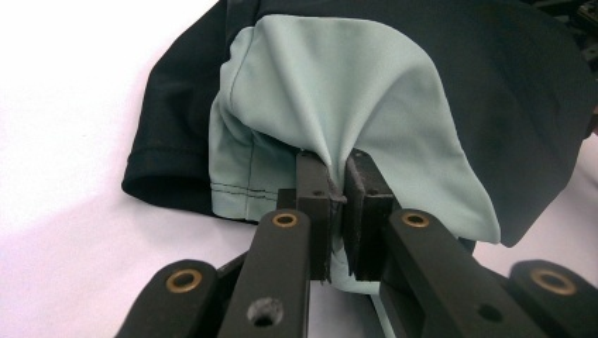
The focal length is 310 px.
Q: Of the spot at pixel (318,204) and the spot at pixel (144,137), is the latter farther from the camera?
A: yes
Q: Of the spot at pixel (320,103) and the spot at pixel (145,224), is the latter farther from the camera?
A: yes
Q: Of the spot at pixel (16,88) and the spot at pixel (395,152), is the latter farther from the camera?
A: no
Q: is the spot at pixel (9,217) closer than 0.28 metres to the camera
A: yes
